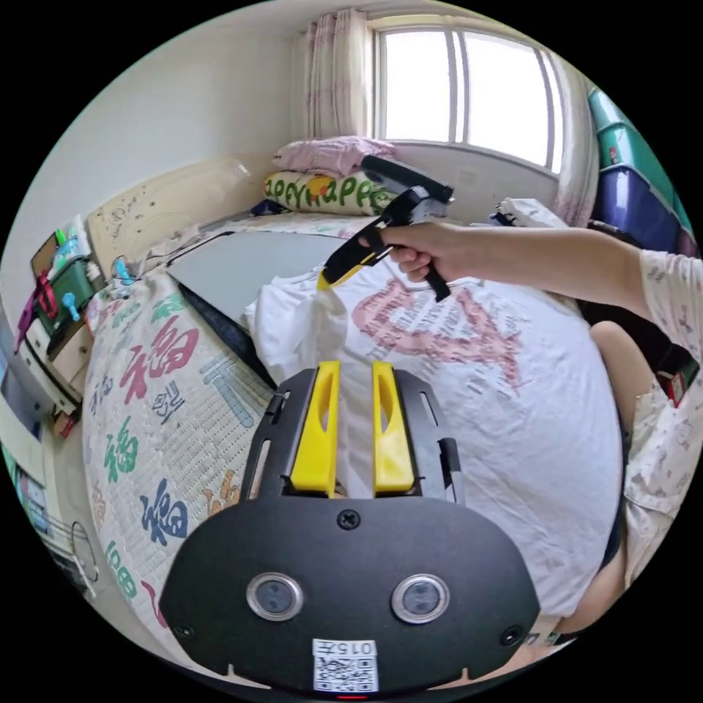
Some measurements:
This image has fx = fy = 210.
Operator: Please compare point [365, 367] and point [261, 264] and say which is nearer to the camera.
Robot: point [365, 367]
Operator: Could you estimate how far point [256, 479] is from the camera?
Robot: approximately 60 mm
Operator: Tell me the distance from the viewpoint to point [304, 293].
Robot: approximately 355 mm
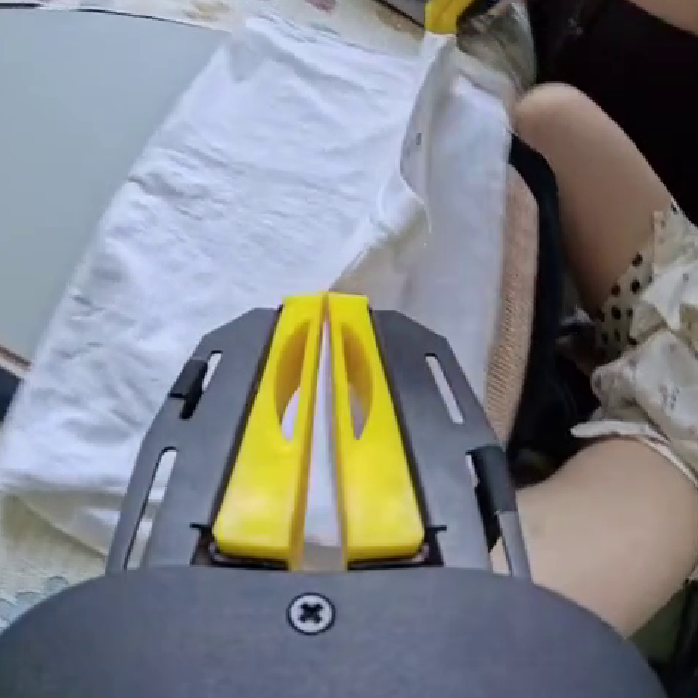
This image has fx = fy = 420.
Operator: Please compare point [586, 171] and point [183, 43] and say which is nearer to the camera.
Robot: point [183, 43]
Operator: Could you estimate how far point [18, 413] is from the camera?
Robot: approximately 305 mm
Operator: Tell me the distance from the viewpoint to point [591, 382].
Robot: approximately 726 mm
